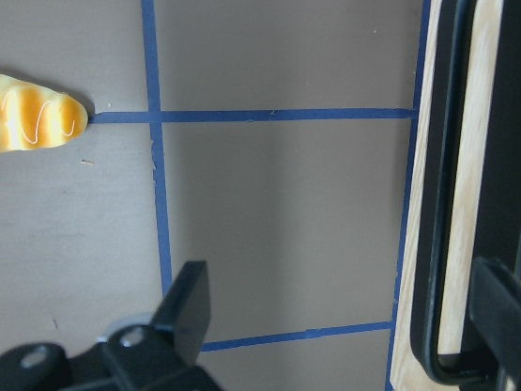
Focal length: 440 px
TCP to the toy bread roll along tool axis - 176mm
gripper lateral delta to the toy bread roll - Left 216mm
